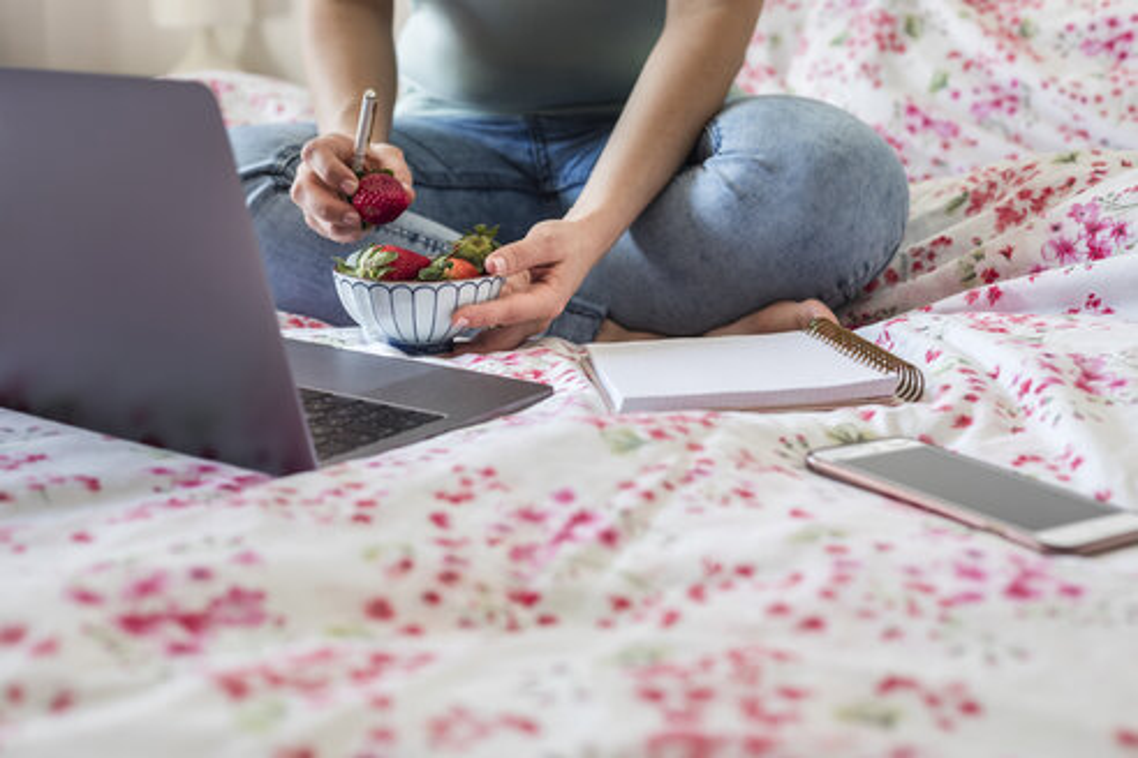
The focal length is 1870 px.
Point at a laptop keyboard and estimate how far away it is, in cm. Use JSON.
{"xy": [355, 421], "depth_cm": 106.8}
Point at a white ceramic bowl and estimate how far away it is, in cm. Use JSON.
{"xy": [412, 308], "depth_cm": 124.2}
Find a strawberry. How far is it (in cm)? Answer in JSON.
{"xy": [385, 264], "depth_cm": 125.6}
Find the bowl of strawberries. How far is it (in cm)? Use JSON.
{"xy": [417, 290], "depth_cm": 123.2}
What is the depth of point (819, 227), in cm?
139.2
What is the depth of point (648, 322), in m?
1.470
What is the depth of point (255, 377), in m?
0.938
